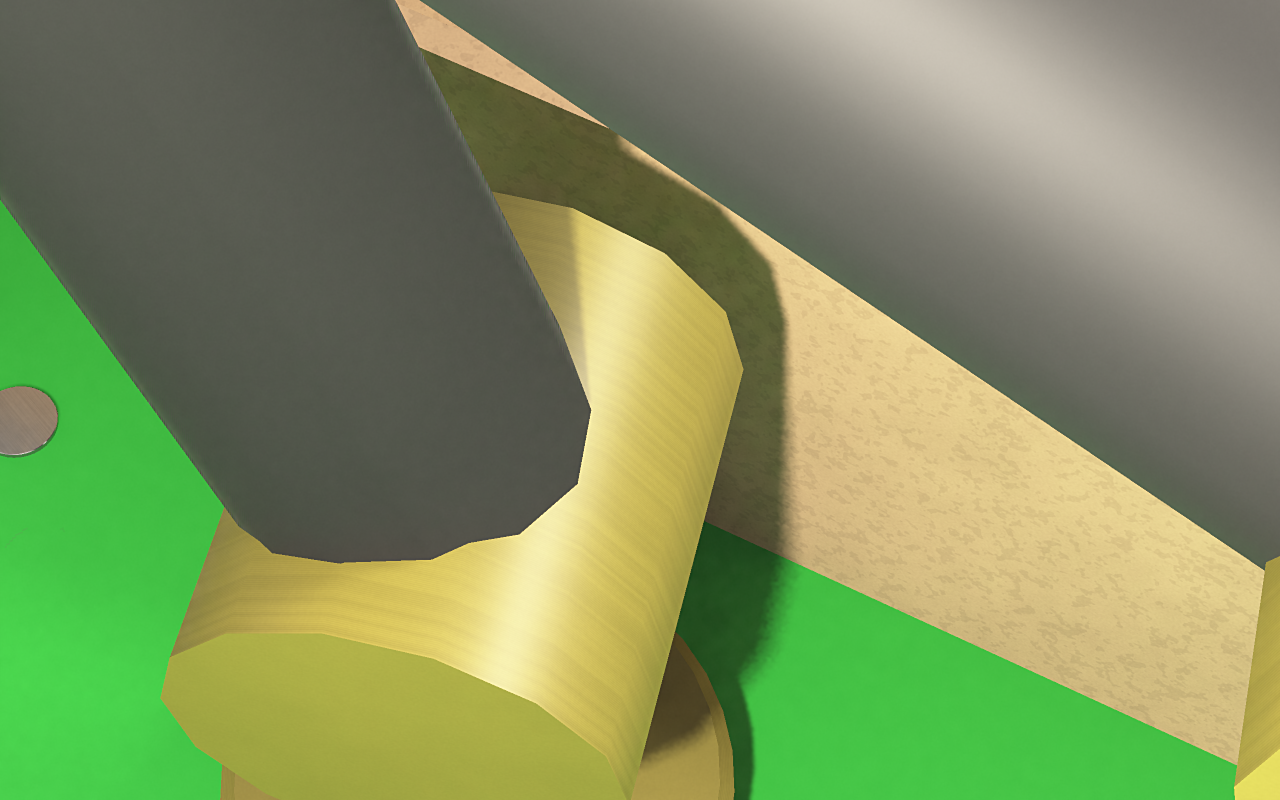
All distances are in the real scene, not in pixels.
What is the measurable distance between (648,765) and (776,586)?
88 mm

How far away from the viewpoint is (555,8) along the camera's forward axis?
337 mm

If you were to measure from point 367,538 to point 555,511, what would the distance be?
43mm

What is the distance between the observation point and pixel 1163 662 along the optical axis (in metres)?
0.765

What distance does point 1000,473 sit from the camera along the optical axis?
729 mm

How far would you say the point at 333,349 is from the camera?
518 mm

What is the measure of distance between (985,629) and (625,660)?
9.10 inches

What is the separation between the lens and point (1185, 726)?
2.583ft

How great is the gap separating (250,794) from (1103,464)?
9.35 inches

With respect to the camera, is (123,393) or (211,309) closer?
(211,309)

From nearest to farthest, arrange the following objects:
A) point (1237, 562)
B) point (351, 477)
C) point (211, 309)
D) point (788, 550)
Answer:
point (211, 309)
point (351, 477)
point (1237, 562)
point (788, 550)

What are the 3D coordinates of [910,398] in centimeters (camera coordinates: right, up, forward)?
(6.9, 0.0, 72.1)

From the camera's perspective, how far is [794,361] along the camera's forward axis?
73.3cm

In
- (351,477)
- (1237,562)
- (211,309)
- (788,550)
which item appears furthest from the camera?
(788,550)

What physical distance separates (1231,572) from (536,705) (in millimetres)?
225

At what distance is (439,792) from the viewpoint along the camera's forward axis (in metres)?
0.618

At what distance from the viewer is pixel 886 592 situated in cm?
80.9

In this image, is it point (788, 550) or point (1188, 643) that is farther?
point (788, 550)

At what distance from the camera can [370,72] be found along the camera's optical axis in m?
0.492

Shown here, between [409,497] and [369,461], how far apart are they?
0.016 m

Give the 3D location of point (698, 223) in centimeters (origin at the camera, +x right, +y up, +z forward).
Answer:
(1.5, 4.4, 70.3)

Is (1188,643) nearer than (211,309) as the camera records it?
No

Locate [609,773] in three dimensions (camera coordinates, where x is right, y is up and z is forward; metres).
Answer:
(-0.006, -0.078, 0.587)
